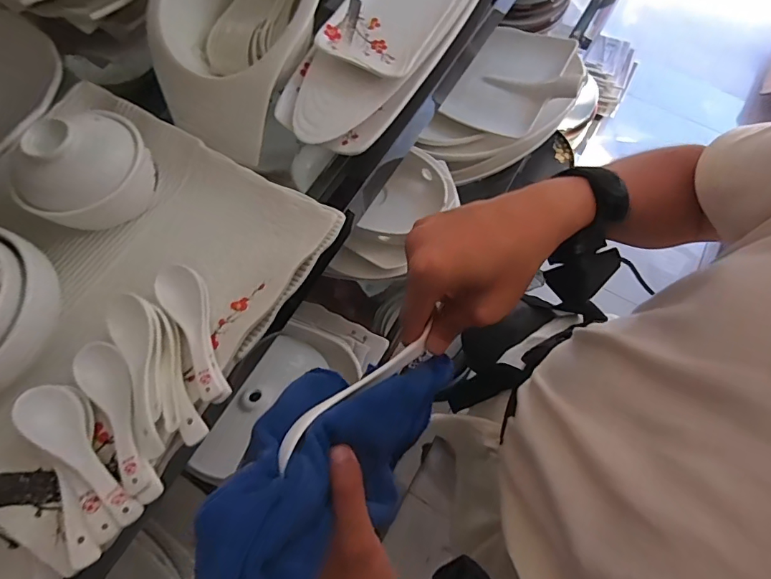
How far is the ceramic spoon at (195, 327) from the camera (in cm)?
39.1
